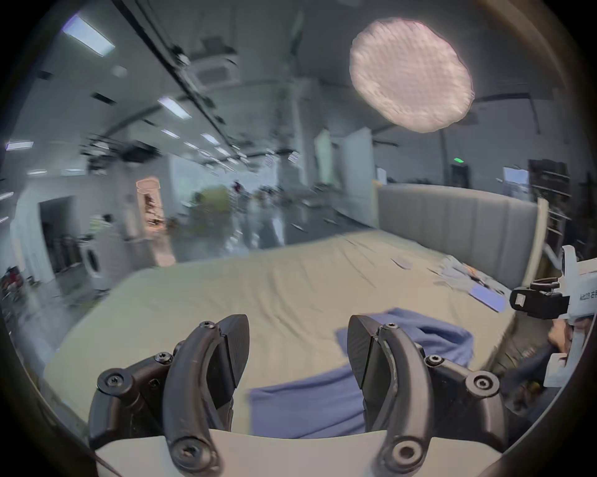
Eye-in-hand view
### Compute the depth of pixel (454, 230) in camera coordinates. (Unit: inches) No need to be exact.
26 in, roughly.

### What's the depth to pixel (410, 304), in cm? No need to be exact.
Roughly 48 cm from the viewpoint.

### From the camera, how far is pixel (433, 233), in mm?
Roughly 805 mm from the viewpoint.

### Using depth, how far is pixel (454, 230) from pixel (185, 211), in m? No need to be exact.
Somewhere around 7.33 m.

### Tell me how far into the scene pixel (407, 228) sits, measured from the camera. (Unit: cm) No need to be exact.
Roughly 101 cm from the viewpoint.

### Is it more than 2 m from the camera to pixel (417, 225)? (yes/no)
No

